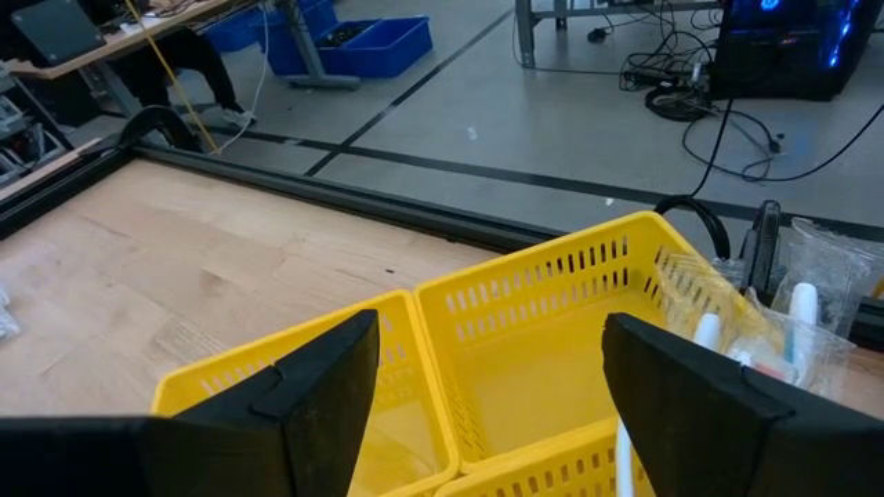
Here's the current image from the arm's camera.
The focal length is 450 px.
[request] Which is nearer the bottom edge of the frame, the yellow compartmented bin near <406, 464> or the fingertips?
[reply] the yellow compartmented bin near <406, 464>
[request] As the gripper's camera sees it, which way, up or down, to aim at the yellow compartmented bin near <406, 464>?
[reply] down
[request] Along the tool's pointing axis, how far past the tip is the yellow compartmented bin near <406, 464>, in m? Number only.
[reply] 0.095
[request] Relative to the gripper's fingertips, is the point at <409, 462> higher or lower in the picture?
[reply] lower
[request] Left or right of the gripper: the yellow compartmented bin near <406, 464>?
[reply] left
